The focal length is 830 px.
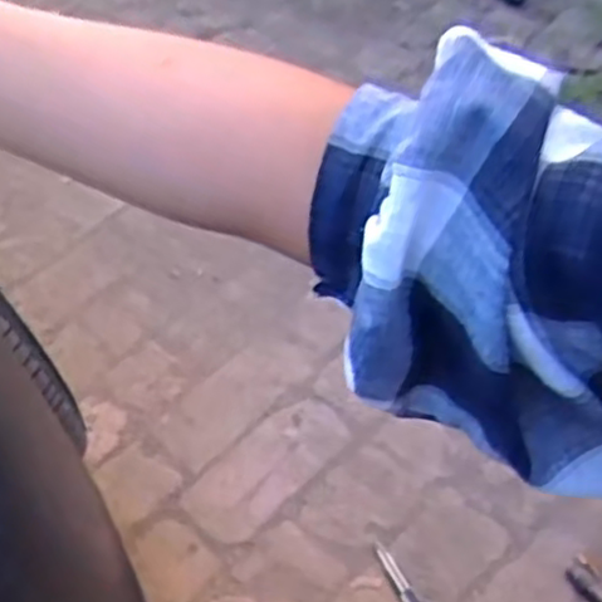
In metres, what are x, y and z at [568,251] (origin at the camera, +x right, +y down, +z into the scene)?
(0.098, -0.018, 0.296)

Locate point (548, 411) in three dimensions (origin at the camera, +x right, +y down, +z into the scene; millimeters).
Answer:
(115, 51, 371)

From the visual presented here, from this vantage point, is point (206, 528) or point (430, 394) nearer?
point (430, 394)

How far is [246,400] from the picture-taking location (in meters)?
1.149

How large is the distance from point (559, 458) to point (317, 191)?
16.7 centimetres

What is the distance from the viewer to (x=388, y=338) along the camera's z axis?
336mm

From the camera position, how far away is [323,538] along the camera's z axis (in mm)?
996

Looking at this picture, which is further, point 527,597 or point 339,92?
point 527,597

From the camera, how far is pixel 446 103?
30.3cm

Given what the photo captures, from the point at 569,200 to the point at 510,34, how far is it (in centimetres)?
138.3

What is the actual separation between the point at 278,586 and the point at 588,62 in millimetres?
1067

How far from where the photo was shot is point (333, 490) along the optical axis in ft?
3.382

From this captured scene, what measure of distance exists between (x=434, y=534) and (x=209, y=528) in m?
0.281

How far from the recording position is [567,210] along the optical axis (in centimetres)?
29.5

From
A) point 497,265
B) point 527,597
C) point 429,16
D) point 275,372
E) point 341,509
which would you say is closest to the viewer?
point 497,265

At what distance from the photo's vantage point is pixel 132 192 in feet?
1.274

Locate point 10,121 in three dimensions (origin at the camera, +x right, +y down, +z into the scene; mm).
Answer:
(-121, -74, 381)

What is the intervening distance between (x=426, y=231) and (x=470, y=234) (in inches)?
0.88

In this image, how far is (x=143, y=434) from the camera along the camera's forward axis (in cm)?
112.9

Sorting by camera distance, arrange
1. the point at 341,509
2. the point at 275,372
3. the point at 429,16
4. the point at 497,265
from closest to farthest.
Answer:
the point at 497,265
the point at 341,509
the point at 275,372
the point at 429,16

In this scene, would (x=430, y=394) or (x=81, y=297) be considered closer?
(x=430, y=394)

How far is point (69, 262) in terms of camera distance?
1274mm

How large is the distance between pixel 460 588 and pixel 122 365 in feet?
1.889
